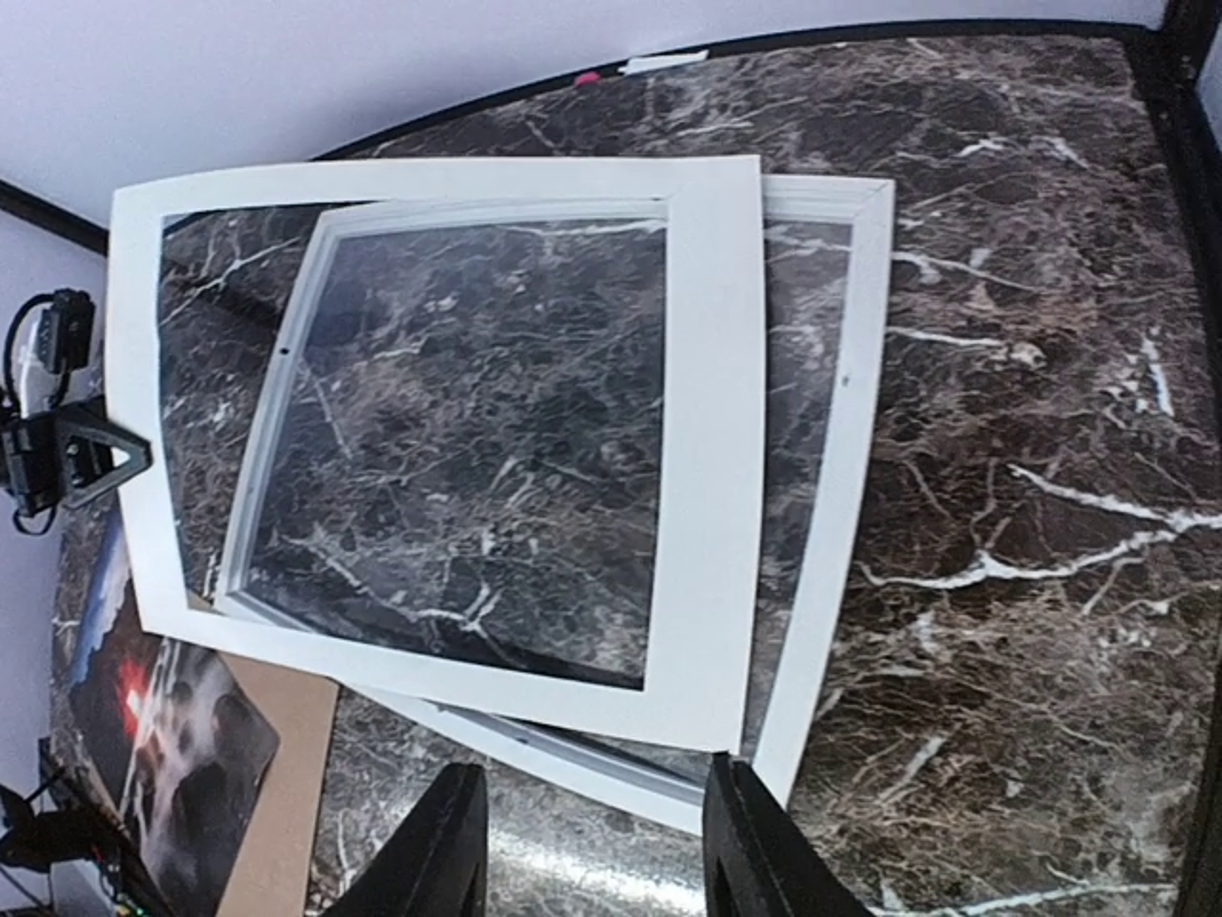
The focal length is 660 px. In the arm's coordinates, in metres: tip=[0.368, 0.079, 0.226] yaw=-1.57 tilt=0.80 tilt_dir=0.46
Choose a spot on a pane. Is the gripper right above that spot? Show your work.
Pane: pixel (461, 505)
Going straight down, the gripper lands at: (787, 678)
Error right in the image ≈ -0.186 m
Error up in the image ≈ 0.097 m
Image right, in the arm's axes = (cos(yaw), sin(yaw)) = (cos(-1.57), sin(-1.57)) = (0.001, -1.000)
Image up, in the arm's axes = (-sin(yaw), cos(yaw)) = (1.000, 0.001)
Move = error right × image right + error up × image up = -0.186 × (0.001, -1.000) + 0.097 × (1.000, 0.001) = (0.097, 0.186) m
Goal = tip + move = (0.368, 0.079) + (0.097, 0.186) = (0.465, 0.265) m
Distance to move = √(0.097² + 0.186²) = 0.210 m
Lined up (within 0.02 m)? 0.210 ≥ 0.02, so no
